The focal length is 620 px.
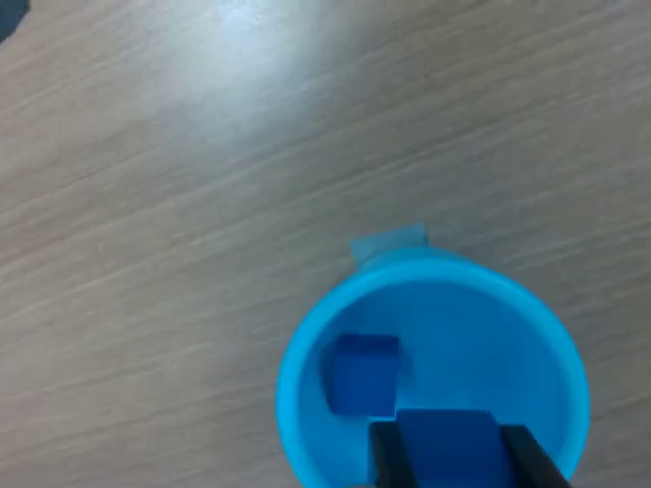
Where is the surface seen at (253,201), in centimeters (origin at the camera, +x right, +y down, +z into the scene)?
(-3.1, -1.9, 27.3)

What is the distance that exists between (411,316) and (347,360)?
0.124ft

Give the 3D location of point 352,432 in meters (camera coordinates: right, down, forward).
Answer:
(0.012, 0.077, 0.258)

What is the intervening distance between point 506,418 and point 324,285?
9.2 centimetres

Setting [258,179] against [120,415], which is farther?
[120,415]

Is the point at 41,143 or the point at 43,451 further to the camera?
the point at 43,451

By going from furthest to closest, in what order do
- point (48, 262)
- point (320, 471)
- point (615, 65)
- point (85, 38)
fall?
1. point (48, 262)
2. point (85, 38)
3. point (615, 65)
4. point (320, 471)

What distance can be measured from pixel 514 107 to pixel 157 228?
162mm

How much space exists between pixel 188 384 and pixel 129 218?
0.269 ft

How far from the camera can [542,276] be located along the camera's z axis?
26.4 centimetres

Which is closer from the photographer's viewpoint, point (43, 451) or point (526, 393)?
point (526, 393)

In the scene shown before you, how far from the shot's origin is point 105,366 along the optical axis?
0.967 ft

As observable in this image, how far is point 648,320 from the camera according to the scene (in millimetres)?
262

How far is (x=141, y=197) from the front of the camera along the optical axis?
0.913ft

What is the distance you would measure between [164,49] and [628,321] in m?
0.227

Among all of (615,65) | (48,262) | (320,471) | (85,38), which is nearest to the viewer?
(320,471)

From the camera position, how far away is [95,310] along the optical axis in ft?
0.952

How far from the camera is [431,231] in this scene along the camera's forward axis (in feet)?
0.873

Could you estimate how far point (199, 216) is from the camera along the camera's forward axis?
0.277m

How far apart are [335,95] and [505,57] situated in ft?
0.228

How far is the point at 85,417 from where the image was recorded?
30.1 cm

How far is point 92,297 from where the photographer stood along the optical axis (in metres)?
0.289

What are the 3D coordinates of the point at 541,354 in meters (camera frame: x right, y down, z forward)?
(0.074, 0.037, 0.213)
